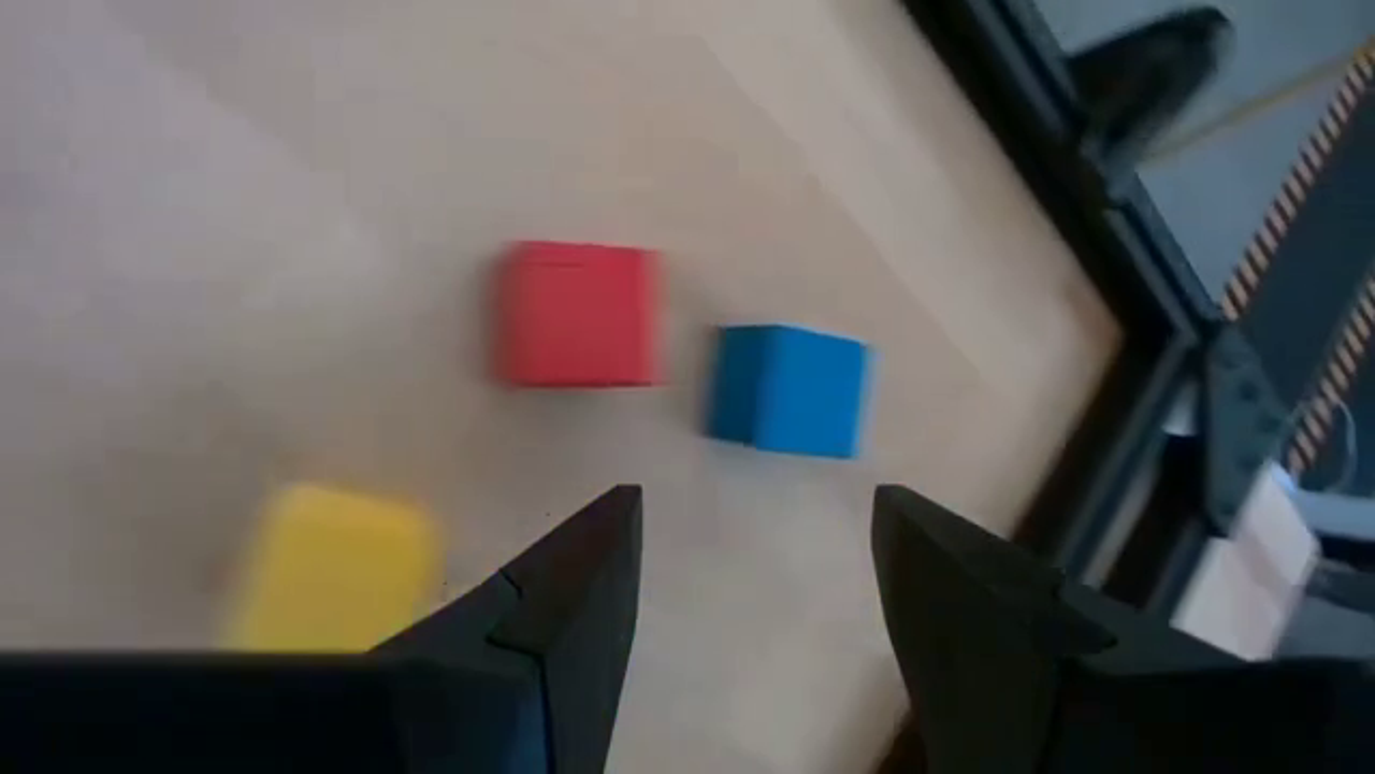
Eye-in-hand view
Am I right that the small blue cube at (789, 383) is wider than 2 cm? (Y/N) Y.
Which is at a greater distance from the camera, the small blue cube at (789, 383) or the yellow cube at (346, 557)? The small blue cube.
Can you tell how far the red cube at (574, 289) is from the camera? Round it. About 15 cm.
